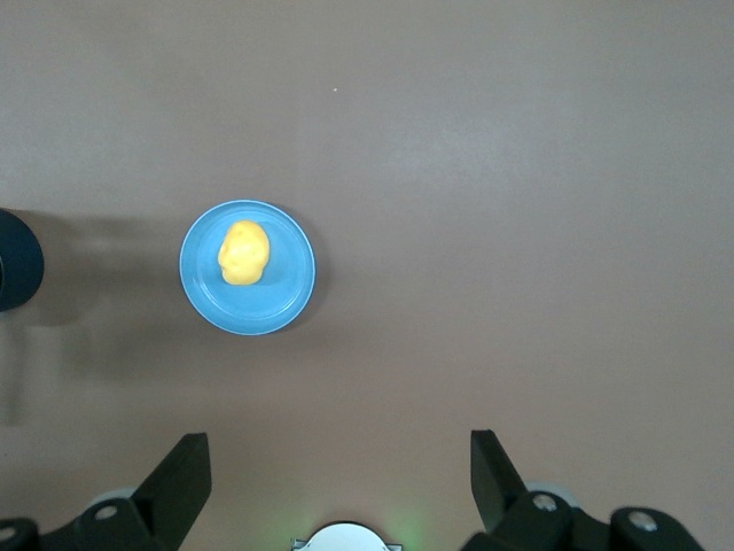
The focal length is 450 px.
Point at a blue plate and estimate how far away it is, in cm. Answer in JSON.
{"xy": [258, 309], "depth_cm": 66.8}
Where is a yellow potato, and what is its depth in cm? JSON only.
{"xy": [243, 258], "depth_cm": 61.1}
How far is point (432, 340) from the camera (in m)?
0.67
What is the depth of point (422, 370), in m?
0.68
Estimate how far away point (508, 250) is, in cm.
64.8
